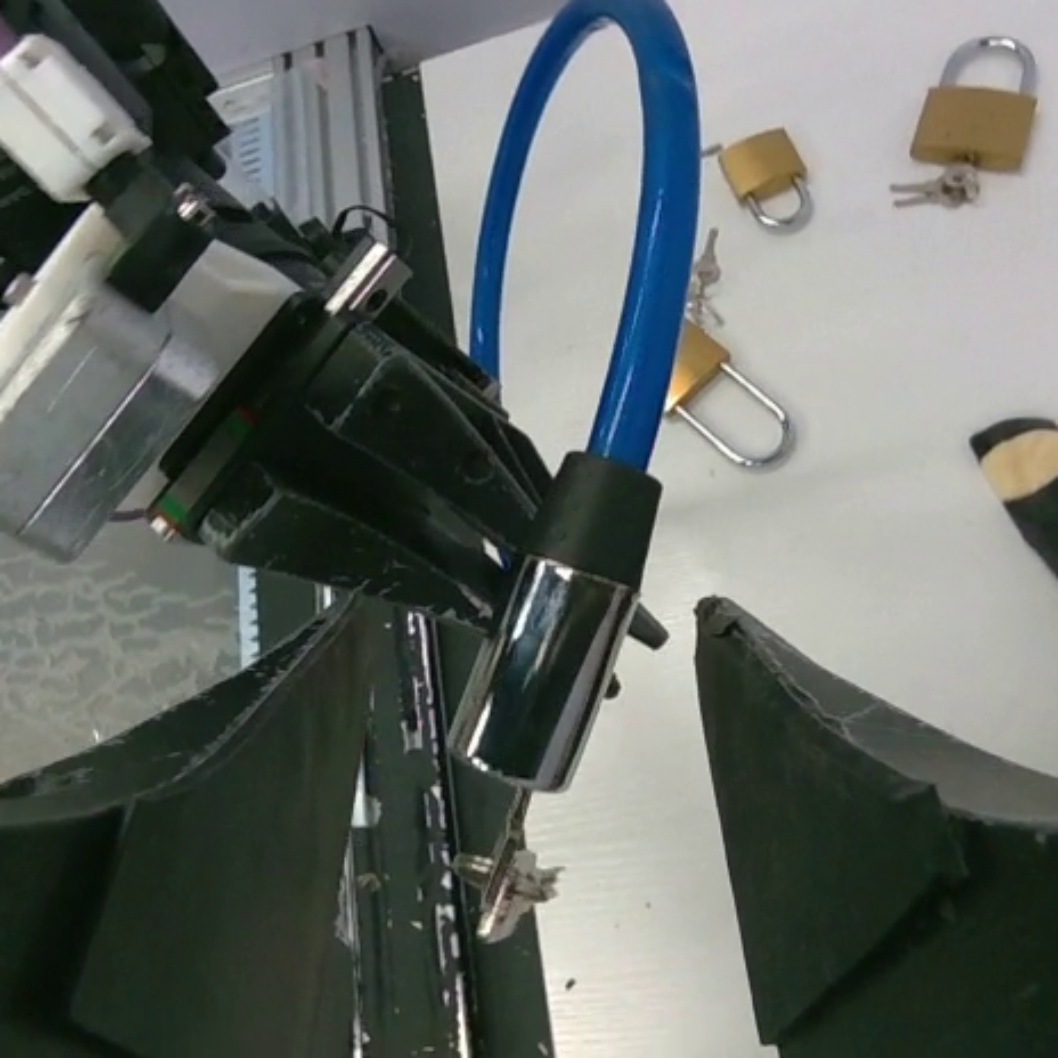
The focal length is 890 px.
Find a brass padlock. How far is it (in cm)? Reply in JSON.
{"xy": [979, 124], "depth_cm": 56.4}
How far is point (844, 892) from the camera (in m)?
0.08
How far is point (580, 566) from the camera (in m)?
0.16
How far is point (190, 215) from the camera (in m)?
0.14
